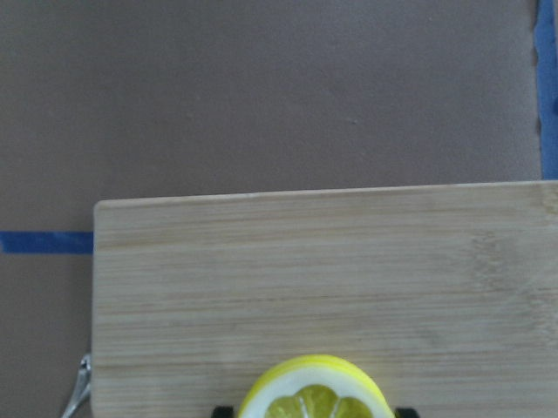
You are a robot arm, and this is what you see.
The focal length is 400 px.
sensor-to-lemon at (x=313, y=392) distance: 0.138 m
the surface at (x=441, y=55) depth value: 0.188 m
greater camera distance (the surface at (x=174, y=328), the surface at (x=522, y=97)): the surface at (x=522, y=97)
foreground pick, the surface at (x=506, y=348) vs the surface at (x=129, y=76): the surface at (x=506, y=348)
est. distance the surface at (x=522, y=97) to the lemon at (x=313, y=392): 0.158 m
distance camera to the surface at (x=346, y=225): 0.161 m
spatial distance the surface at (x=441, y=55) to the surface at (x=346, y=225): 0.096 m
the surface at (x=89, y=369)–the surface at (x=174, y=328) distance: 0.044 m
